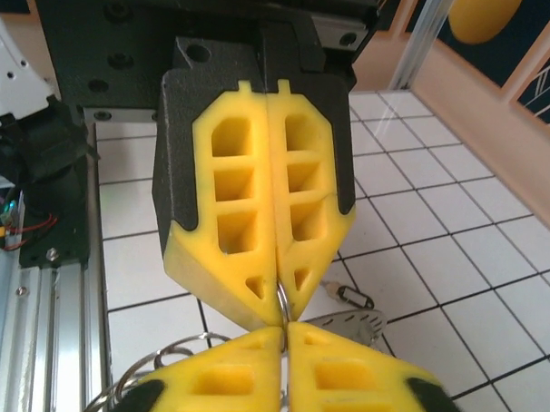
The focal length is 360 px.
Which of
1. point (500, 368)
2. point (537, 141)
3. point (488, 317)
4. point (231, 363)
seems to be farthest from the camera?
point (537, 141)

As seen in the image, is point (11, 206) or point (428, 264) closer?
point (11, 206)

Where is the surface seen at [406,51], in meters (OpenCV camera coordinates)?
(0.317, -0.374, 0.865)

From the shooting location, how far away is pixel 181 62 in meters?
0.089

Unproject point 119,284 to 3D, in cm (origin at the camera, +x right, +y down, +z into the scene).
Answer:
(-18.0, 9.1, 41.3)

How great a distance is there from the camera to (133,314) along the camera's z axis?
39.3 cm

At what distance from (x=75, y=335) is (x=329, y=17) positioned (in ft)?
1.274

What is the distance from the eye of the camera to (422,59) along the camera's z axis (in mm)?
869

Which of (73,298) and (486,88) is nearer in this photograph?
(73,298)

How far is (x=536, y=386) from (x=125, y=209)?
0.558 metres

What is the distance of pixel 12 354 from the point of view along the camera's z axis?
34.6 centimetres

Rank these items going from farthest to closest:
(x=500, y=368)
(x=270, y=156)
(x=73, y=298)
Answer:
1. (x=500, y=368)
2. (x=73, y=298)
3. (x=270, y=156)

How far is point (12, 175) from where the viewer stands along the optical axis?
0.371m

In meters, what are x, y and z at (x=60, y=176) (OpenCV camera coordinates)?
(-0.247, -0.034, 0.410)

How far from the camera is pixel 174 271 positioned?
100 mm

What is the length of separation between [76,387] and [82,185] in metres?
0.258

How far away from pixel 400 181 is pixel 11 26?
69.2cm

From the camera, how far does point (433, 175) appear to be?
0.659 m

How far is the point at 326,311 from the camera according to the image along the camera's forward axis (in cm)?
43.7

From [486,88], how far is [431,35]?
0.636 ft

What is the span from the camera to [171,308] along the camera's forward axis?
0.405 meters

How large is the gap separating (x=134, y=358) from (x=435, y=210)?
0.495m

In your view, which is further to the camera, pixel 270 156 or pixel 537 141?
pixel 537 141
